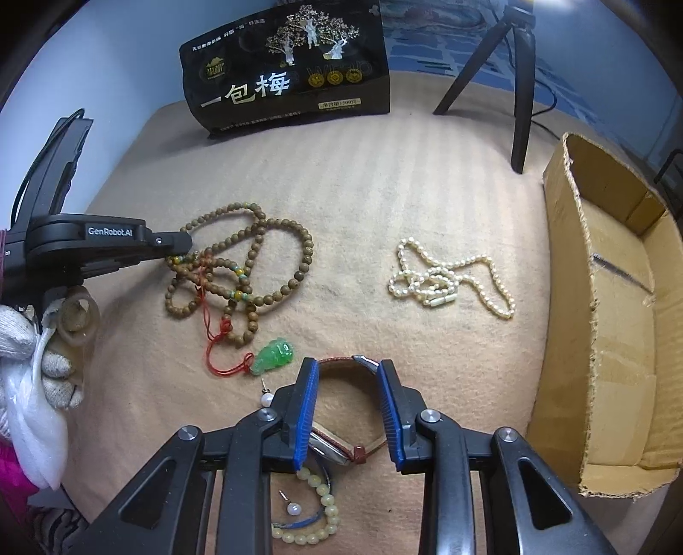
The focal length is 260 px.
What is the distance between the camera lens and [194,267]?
0.19 meters

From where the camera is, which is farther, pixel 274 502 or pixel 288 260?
pixel 288 260

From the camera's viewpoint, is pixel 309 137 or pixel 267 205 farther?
pixel 309 137

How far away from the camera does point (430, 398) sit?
133 mm

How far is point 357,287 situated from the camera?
0.543 feet

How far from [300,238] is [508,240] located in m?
0.15

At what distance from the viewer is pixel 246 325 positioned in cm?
16.5

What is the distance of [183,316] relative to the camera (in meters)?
0.17

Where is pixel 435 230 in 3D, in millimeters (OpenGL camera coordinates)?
(65, 47, -175)

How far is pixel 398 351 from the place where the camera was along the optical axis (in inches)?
5.76

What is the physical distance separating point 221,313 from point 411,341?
5.03 inches

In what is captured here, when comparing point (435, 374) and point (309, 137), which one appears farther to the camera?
point (309, 137)

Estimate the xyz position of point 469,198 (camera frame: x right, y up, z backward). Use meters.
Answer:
(0.101, 0.078, -0.183)

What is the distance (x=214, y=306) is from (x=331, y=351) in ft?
0.30

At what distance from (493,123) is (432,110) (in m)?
0.08

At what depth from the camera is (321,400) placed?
0.14 m

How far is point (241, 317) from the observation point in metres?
0.17
